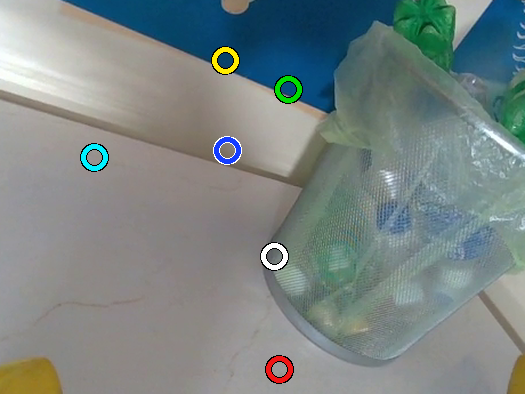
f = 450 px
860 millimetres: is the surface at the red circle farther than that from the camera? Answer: no
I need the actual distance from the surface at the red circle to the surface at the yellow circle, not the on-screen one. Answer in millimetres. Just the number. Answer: 408
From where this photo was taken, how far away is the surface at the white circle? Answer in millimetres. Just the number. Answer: 516
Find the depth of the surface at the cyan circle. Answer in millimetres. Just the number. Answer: 546
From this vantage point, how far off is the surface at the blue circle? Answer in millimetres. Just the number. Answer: 713
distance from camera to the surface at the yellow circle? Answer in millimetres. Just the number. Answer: 622
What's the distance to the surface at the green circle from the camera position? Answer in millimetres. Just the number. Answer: 674
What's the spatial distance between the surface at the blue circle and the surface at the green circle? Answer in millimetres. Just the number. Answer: 133
